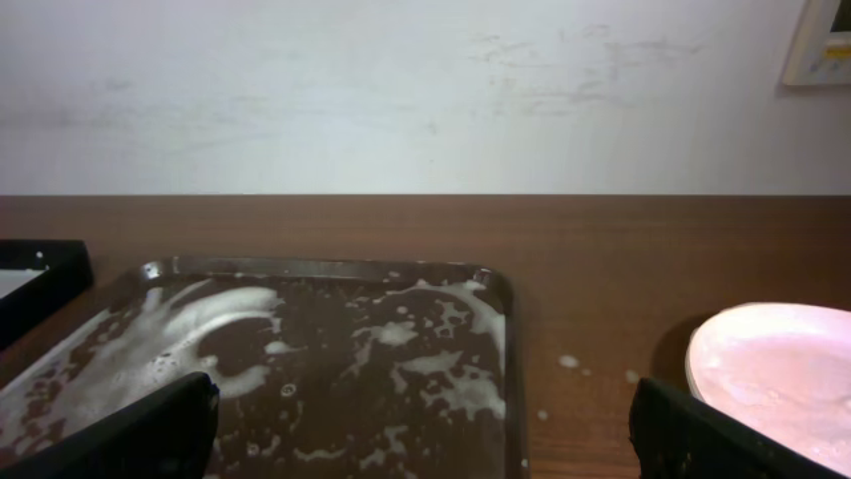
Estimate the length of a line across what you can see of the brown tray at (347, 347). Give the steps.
Physical size ≈ 39.9 cm
Opposite edges: (34, 364), (521, 374)
Apparent size = √((521 - 34)² + (374 - 364)²) = 487 px
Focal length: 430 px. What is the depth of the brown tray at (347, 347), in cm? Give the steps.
Distance from the camera = focal length × physical size / apparent size = 430 × 39.9 / 487 = 35.2 cm
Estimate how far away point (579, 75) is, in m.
0.532
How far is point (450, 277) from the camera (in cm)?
43.1
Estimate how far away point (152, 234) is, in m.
0.569
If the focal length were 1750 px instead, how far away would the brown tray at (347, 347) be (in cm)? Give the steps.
Distance from the camera = focal length × physical size / apparent size = 1750 × 39.9 / 487 = 143.4 cm
